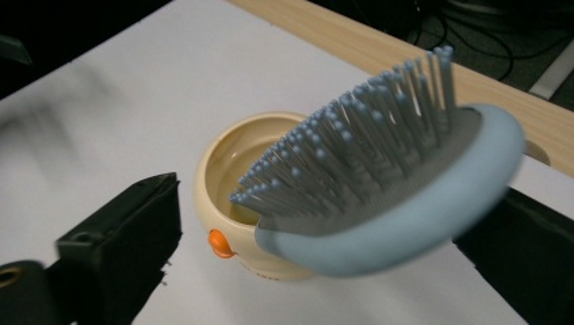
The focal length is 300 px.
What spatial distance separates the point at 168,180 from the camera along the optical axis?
3.28 inches

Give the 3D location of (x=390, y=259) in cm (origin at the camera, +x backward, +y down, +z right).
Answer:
(-6.4, 2.1, 2.3)

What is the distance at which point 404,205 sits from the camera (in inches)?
2.52

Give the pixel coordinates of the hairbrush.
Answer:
(378, 183)

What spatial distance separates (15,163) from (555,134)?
0.603 meters

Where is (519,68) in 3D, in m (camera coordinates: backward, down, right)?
(-1.201, -0.387, 0.957)

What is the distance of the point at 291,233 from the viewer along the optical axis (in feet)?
0.289

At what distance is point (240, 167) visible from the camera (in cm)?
21.2

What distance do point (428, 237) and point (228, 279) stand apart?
217 mm

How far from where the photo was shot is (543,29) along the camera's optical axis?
1.290 metres

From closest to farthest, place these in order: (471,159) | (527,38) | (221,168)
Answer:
(471,159)
(221,168)
(527,38)

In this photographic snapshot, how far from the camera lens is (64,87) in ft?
1.383

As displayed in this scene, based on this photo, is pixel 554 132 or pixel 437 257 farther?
pixel 554 132

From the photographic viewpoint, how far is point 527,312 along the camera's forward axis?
6.7 centimetres

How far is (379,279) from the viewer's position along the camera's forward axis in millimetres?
228

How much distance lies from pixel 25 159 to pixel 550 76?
5.058ft

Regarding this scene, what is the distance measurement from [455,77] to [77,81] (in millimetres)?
512

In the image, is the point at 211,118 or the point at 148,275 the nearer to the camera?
the point at 148,275
